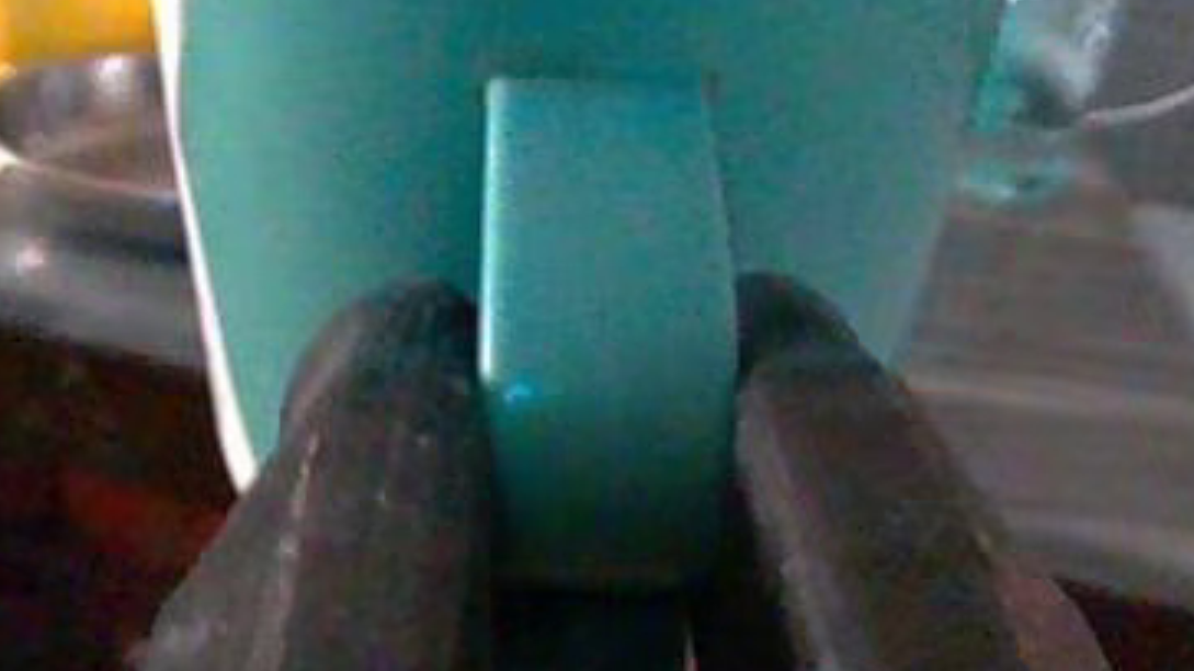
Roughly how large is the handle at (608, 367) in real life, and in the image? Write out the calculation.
Actual span ≈ 3.3 cm
Endpoints: (608, 80), (608, 587)
Span in the image = 587 - 80 = 507 px
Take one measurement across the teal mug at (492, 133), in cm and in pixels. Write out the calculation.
Actual span ≈ 7.0 cm
Endpoints: (172, 133), (958, 133)
Span in the image = 958 - 172 = 786 px
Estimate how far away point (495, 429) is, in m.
0.074
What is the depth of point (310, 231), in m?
0.107
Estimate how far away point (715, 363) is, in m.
0.075
